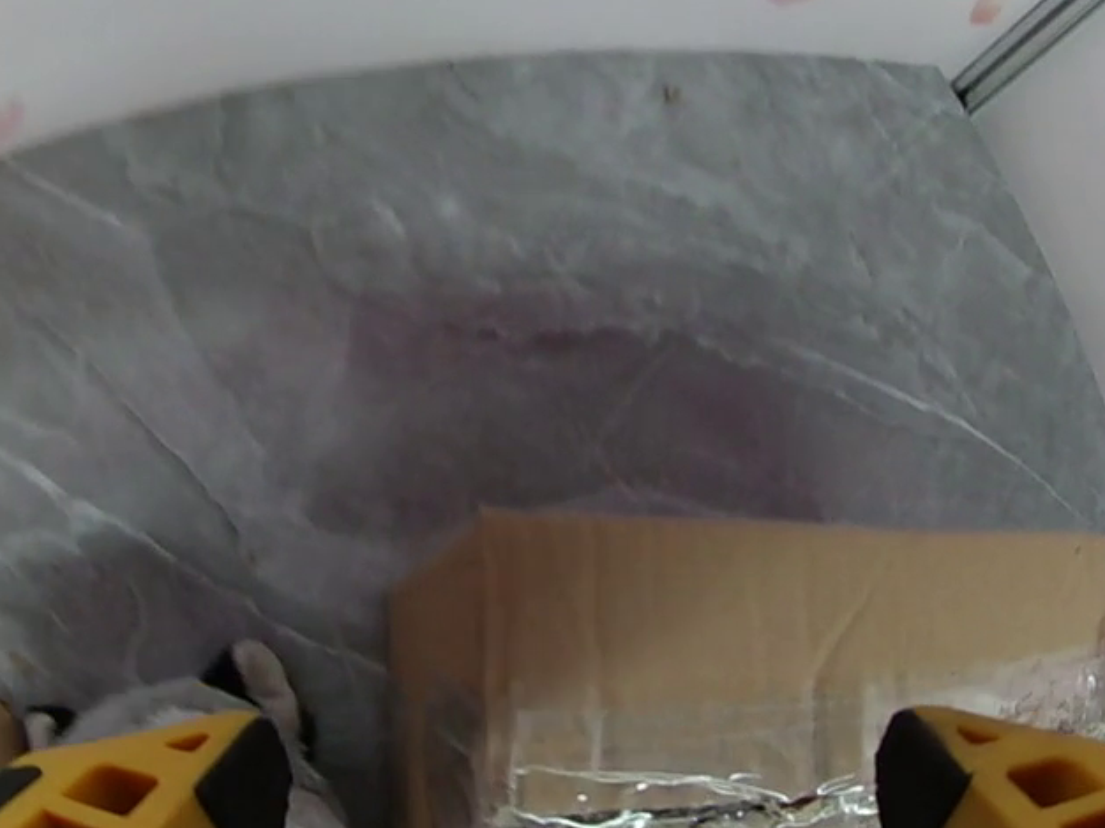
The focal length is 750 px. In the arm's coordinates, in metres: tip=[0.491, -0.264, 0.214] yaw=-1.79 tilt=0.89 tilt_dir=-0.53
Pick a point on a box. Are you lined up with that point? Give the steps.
Box: pixel (646, 705)
Spot straight below the gripper: (515, 728)
Offset right in the image ≈ 0.027 m
Offset up in the image ≈ 0.004 m
Image right, in the arm's axes = (cos(yaw), sin(yaw)) = (cos(-1.79), sin(-1.79)) = (-0.217, -0.976)
Image up, in the arm's axes = (-sin(yaw), cos(yaw)) = (0.976, -0.217)
Move = offset right × image right + offset up × image up = 0.027 × (-0.217, -0.976) + 0.004 × (0.976, -0.217) = (-0.002, -0.027) m
New position = tip + move = (0.491, -0.264) + (-0.002, -0.027) = (0.489, -0.291) m
Length of the move = √((-0.002)² + (-0.027)²) = 0.027 m
Lined up (within 0.02 m)? 0.027 ≥ 0.02, so no
